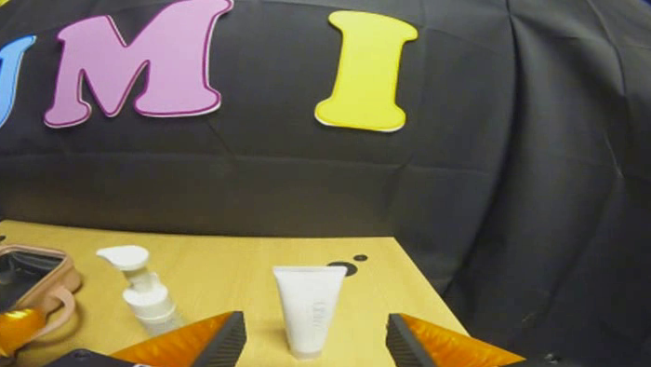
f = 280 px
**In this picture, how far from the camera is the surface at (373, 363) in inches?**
about 10 inches

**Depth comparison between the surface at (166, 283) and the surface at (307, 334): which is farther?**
the surface at (166, 283)

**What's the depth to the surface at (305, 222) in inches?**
about 21 inches

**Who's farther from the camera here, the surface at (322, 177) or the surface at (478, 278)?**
the surface at (478, 278)

